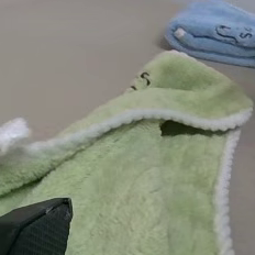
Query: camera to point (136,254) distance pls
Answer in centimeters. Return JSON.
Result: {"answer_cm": 18.3}
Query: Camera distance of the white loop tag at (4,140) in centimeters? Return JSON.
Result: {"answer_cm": 19.5}
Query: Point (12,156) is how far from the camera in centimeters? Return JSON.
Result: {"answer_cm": 21.2}
